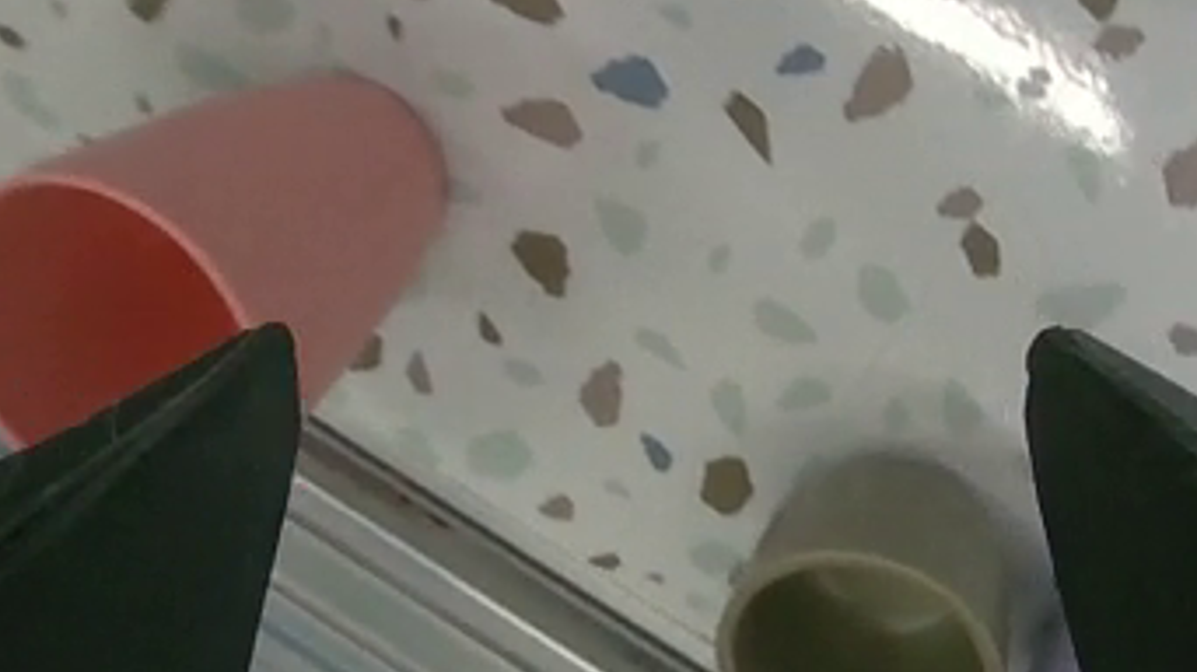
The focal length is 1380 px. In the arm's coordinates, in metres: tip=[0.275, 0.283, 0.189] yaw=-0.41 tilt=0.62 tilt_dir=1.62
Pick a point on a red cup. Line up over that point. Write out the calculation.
Red cup: at (288, 208)
Going straight down, the gripper lands at: (903, 31)
Error right in the image ≈ -0.115 m
Error up in the image ≈ -0.031 m
Image right, in the arm's axes = (cos(yaw), sin(yaw)) = (cos(-0.41), sin(-0.41)) = (0.917, -0.399)
Image up, in the arm's axes = (-sin(yaw), cos(yaw)) = (0.399, 0.917)
Move = error right × image right + error up × image up = -0.115 × (0.917, -0.399) + (-0.031) × (0.399, 0.917) = (-0.118, 0.017) m
Goal = tip + move = (0.275, 0.283) + (-0.118, 0.017) = (0.157, 0.300) m
Length of the move = √((-0.118)² + 0.017²) = 0.119 m
Lined up before moving (within 0.02 m)? 0.119 ≥ 0.02, so no
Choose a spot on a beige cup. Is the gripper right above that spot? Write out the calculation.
Beige cup: at (873, 603)
Going straight down, the gripper lands at: (903, 31)
Error right in the image ≈ 0.001 m
Error up in the image ≈ -0.150 m
Image right, in the arm's axes = (cos(yaw), sin(yaw)) = (cos(-0.41), sin(-0.41)) = (0.917, -0.399)
Image up, in the arm's axes = (-sin(yaw), cos(yaw)) = (0.399, 0.917)
Move = error right × image right + error up × image up = 0.001 × (0.917, -0.399) + (-0.150) × (0.399, 0.917) = (-0.059, -0.138) m
Goal = tip + move = (0.275, 0.283) + (-0.059, -0.138) = (0.216, 0.145) m
Length of the move = √((-0.059)² + (-0.138)²) = 0.150 m
Lined up (within 0.02 m)? 0.150 ≥ 0.02, so no
